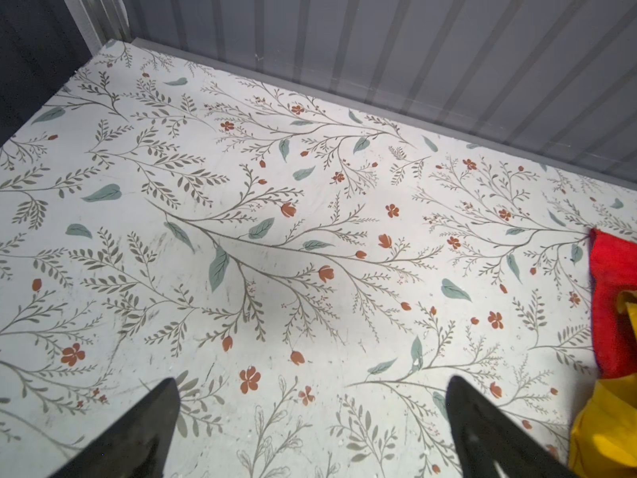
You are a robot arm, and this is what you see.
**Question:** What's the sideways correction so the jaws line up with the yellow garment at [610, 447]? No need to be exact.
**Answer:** Right 9 in.

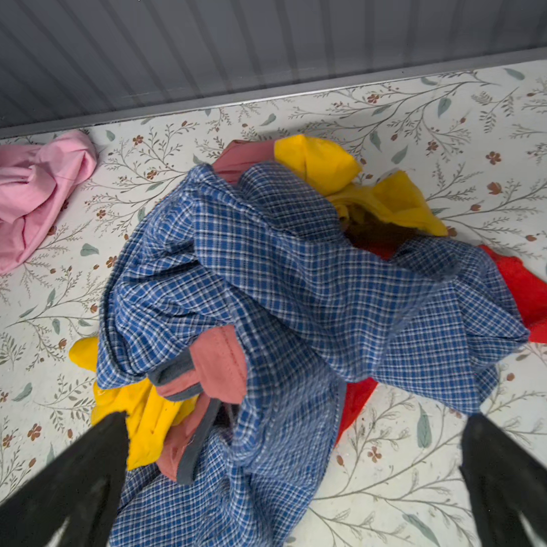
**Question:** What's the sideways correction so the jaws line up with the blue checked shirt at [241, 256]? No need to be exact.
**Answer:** Left 1 in.

